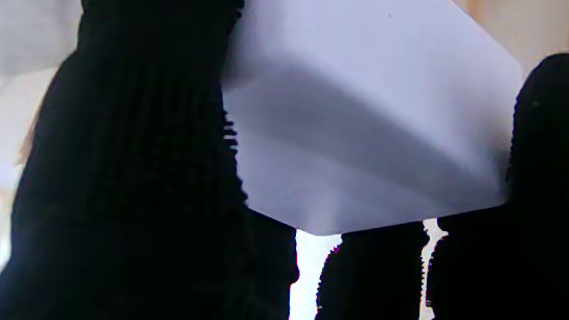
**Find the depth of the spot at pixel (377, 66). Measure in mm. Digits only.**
91

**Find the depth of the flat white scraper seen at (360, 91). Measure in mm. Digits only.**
88

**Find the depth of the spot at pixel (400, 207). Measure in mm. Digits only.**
119

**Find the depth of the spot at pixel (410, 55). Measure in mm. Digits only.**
99

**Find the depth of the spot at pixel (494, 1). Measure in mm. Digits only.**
392

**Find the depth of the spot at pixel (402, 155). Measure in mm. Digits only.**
101

